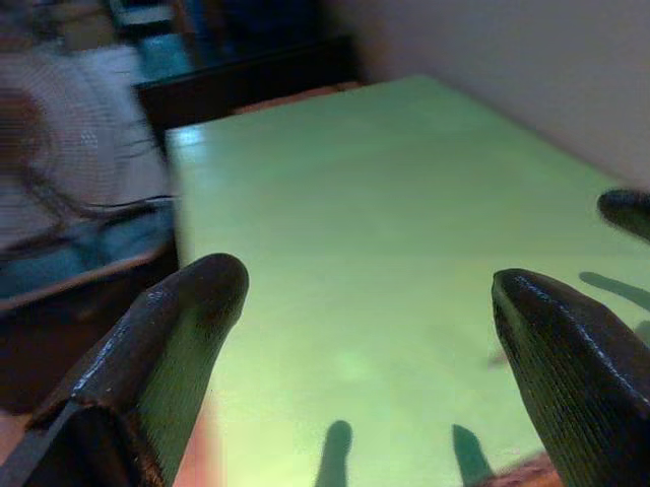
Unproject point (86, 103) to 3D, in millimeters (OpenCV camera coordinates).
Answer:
(-382, -218, 647)

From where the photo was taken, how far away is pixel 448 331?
0.314m

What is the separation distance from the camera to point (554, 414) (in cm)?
7.3

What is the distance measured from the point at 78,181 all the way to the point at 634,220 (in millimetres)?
820

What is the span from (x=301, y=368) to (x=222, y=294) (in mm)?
229

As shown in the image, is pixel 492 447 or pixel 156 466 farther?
pixel 492 447

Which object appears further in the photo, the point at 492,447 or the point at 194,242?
the point at 194,242

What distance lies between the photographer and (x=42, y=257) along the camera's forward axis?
2.744ft

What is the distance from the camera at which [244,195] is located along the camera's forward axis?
0.486m

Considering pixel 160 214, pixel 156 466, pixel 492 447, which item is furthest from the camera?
pixel 160 214

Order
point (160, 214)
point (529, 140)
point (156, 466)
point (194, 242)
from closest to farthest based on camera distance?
point (156, 466), point (194, 242), point (529, 140), point (160, 214)

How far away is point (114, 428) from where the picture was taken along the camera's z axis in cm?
5.7

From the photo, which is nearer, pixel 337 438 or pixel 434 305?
pixel 337 438

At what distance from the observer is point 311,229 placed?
0.425 meters

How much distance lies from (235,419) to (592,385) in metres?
0.257

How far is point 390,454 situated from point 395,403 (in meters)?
0.033

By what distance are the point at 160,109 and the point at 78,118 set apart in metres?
0.255

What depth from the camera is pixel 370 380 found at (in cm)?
28.9

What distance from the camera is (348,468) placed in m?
0.248

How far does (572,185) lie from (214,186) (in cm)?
40.4

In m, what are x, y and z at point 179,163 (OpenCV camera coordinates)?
(-0.204, -0.107, 0.562)

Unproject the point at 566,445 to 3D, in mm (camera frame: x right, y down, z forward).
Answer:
(40, 35, 70)

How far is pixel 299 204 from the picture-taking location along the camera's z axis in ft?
1.511
